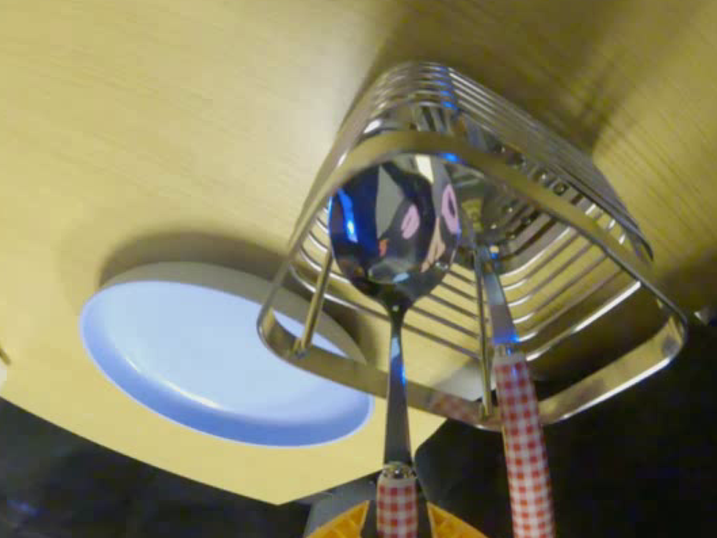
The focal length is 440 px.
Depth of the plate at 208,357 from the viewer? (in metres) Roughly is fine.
~0.30 m

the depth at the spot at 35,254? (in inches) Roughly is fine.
~10 in

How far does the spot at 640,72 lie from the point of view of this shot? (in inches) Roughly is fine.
~5 in

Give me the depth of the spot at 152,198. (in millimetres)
~216 mm

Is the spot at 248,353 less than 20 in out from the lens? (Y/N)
Y

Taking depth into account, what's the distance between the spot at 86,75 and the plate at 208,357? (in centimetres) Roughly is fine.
~23 cm

